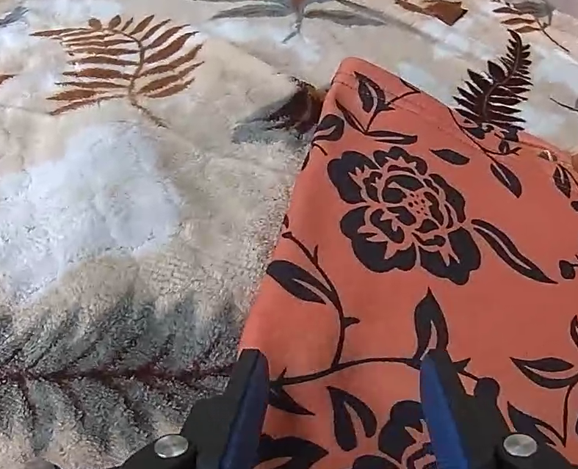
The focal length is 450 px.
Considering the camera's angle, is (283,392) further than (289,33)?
No

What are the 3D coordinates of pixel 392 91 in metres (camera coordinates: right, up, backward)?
(0.059, 0.085, -0.251)

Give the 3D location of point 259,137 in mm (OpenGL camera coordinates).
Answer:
(-17, 56, -255)

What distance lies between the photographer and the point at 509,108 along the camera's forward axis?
0.337 m

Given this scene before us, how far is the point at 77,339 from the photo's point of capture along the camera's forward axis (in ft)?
0.536

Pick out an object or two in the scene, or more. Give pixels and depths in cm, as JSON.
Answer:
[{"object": "leaf-print blanket", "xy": [48, 197], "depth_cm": 20.2}]

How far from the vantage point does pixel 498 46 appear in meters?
0.406

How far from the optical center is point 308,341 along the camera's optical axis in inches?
6.08

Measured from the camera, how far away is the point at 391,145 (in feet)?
0.749

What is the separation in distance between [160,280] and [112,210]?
0.043 m

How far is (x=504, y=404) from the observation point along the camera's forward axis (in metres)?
0.149

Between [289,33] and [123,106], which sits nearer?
[123,106]

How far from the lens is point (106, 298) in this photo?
0.175 metres

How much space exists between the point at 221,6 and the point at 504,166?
278 millimetres

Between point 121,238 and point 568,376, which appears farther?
point 121,238

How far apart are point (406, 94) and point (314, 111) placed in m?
0.059

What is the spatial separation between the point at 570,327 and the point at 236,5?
358mm

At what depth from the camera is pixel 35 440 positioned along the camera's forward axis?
0.140 meters
